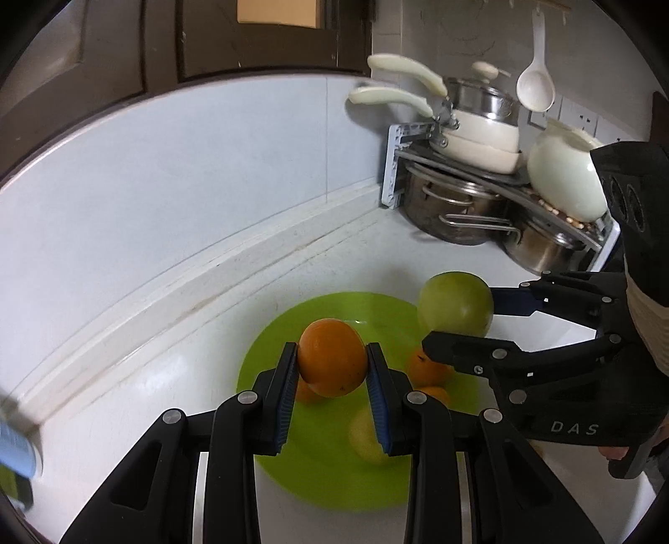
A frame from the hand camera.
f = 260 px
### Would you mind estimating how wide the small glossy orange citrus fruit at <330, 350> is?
Somewhere near 2.9 centimeters.

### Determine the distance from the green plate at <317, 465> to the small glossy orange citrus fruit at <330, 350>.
About 13.2 centimeters, straight-line.

